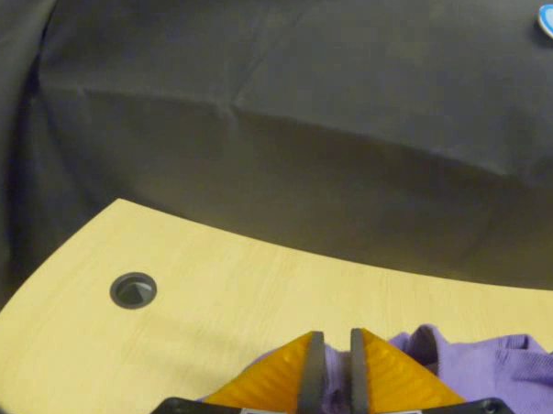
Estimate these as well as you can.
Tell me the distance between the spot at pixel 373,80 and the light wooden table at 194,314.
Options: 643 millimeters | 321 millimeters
321 millimeters
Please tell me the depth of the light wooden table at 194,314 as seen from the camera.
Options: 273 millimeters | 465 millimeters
273 millimeters
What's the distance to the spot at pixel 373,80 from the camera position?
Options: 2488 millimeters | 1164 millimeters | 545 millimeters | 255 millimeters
255 millimeters
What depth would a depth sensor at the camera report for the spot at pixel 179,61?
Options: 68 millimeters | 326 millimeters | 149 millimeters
326 millimeters
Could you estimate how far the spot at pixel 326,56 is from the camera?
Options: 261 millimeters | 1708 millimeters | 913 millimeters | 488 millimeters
261 millimeters
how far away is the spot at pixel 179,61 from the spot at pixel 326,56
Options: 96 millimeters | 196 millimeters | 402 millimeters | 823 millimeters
196 millimeters
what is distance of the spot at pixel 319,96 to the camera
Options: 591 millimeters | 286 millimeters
286 millimeters
